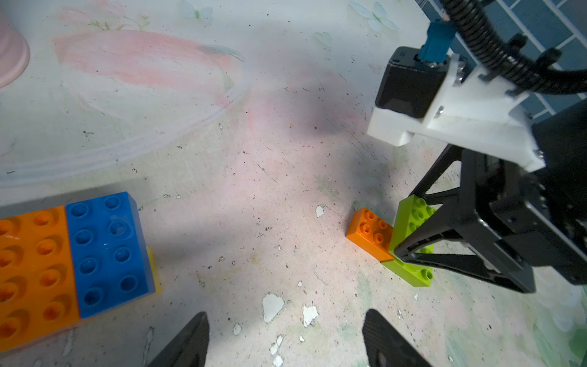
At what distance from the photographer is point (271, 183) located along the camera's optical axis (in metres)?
0.215

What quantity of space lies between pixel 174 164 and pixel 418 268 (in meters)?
0.257

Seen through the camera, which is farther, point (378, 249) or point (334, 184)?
point (334, 184)

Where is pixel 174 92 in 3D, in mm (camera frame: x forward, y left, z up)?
(217, 119, 102)

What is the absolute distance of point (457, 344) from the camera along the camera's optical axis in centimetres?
21.9

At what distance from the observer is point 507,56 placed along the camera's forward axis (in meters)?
0.091

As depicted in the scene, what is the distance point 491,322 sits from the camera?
9.70 inches

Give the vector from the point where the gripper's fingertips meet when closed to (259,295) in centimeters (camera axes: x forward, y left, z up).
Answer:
(7.9, 2.4, -2.9)

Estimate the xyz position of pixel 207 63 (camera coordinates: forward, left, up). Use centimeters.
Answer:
(24.4, 9.4, 14.7)

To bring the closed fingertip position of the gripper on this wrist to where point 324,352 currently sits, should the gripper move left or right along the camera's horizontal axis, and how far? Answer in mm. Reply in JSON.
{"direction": "right", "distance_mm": 32}

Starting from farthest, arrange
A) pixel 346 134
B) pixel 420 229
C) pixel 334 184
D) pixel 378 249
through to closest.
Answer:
1. pixel 346 134
2. pixel 334 184
3. pixel 378 249
4. pixel 420 229

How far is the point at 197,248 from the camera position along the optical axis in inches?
6.80

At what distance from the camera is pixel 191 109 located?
0.217 m

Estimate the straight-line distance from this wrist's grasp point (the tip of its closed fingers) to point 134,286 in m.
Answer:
0.093

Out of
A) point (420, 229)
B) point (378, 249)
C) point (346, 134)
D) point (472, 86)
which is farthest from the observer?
point (346, 134)

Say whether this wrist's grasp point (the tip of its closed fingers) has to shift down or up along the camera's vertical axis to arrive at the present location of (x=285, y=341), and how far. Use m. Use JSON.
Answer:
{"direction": "down", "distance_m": 0.061}

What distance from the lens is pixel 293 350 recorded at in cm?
16.8

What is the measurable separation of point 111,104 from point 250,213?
160 mm

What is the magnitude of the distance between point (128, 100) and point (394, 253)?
0.290 m

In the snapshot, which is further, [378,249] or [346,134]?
[346,134]

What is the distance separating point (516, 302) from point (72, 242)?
46.5 centimetres

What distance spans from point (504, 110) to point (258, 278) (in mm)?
189

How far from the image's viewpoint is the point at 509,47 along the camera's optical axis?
0.091 m

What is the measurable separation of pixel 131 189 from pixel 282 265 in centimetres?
14.3

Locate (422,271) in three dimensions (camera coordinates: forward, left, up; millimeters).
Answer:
(213, -141, -73)

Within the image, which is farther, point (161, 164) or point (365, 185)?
point (365, 185)

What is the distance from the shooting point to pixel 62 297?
10.9 centimetres
